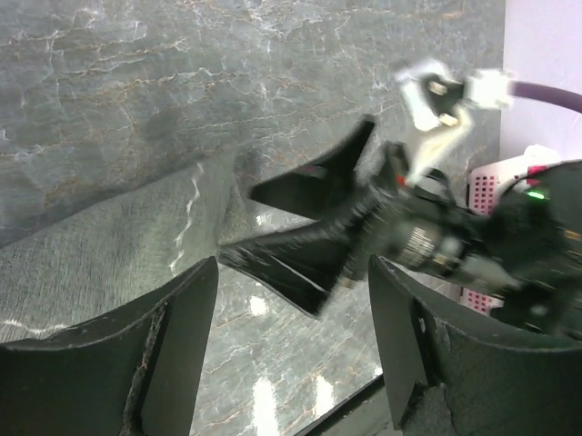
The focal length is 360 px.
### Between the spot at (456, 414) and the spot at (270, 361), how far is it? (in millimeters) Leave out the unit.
320

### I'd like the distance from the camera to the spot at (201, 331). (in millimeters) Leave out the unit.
124

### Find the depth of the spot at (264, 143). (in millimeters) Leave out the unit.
339

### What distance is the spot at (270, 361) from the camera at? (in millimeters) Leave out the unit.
366

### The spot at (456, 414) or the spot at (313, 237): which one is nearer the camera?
spot at (456, 414)

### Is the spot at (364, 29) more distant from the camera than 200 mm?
Yes.

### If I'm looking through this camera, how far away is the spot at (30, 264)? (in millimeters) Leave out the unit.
221

